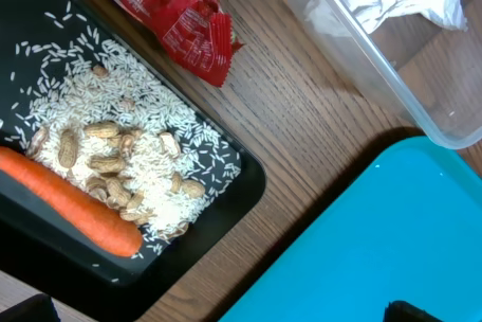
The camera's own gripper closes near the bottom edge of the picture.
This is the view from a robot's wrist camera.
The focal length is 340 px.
end effector approach distance the red snack wrapper (cm) = 16.4
planar fingertip move to the red snack wrapper (cm) = left by 1.8, then up by 7.1
